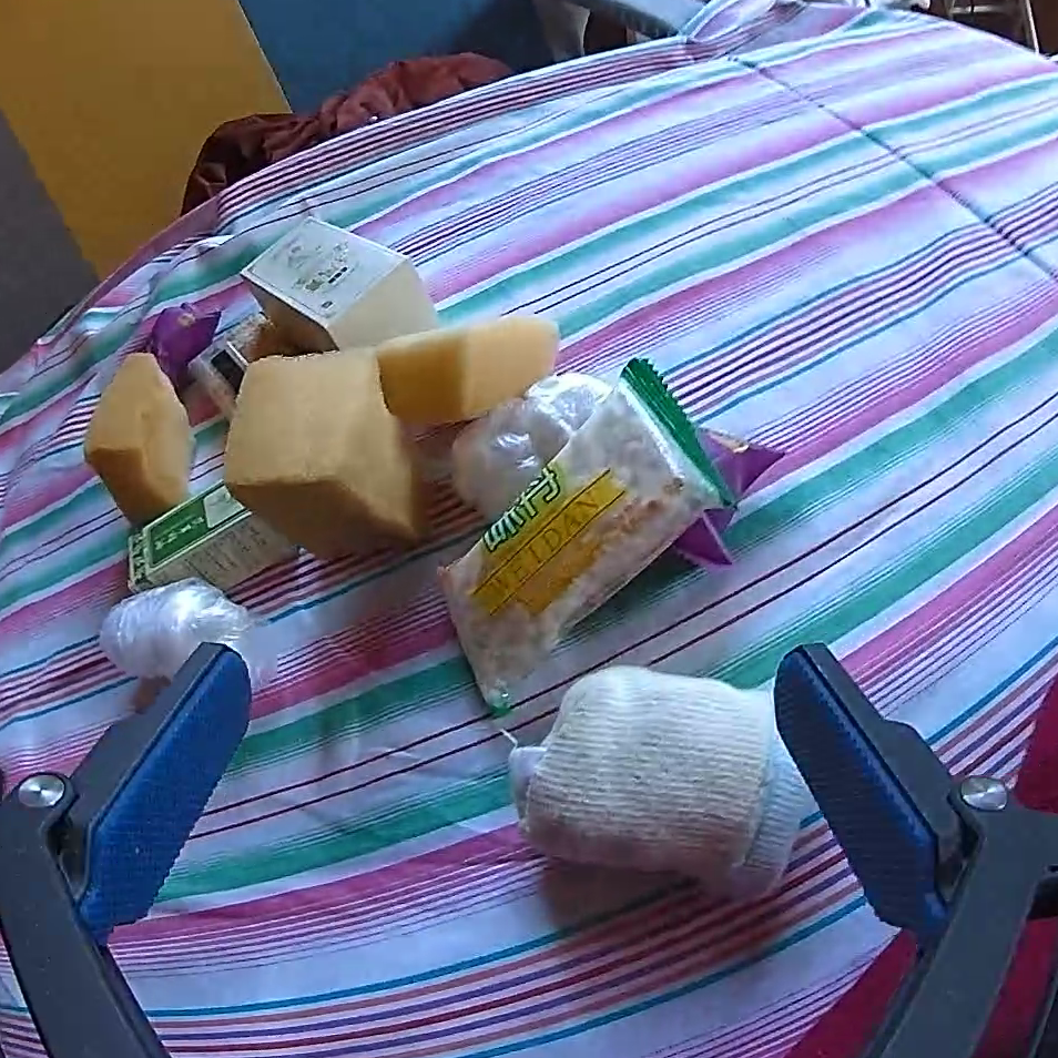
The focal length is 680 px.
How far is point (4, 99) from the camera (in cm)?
67.4
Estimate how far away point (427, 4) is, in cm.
78.0
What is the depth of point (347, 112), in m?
0.54
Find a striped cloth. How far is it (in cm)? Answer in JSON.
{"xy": [898, 253], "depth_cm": 28.6}
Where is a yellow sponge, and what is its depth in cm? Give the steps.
Position in the image: (455, 373)
Opposite edges: (463, 324), (480, 415)
Size in the image = sqrt((480 - 463)**2 + (415 - 324)**2) = 93 px
Actual size ~ 3.3 cm
Distance from the camera = focal length * actual size / size in the image = 680 * 3.3 / 93 = 24.1 cm
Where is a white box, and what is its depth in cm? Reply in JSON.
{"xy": [332, 287], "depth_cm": 30.1}
